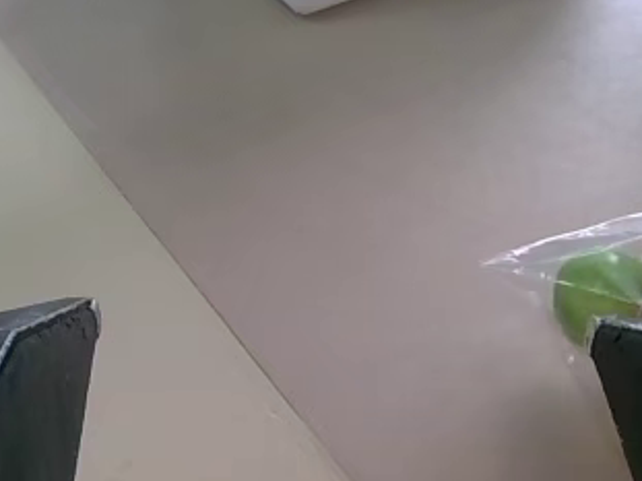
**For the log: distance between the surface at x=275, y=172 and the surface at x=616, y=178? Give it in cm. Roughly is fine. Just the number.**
13

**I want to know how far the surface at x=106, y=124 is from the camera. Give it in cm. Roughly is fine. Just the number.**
33

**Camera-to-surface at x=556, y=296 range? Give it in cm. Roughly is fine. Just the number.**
24

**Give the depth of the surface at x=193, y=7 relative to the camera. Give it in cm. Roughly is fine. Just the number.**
39

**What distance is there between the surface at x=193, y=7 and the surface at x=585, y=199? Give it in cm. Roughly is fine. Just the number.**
20

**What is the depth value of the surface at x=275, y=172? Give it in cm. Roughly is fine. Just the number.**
32

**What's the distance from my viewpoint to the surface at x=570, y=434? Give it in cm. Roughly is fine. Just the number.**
24

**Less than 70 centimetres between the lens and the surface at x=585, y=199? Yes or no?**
Yes

